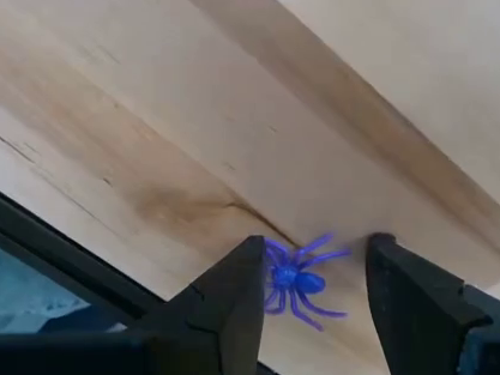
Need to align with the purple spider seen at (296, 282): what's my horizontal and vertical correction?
Left 0.6 cm / down 1.1 cm.
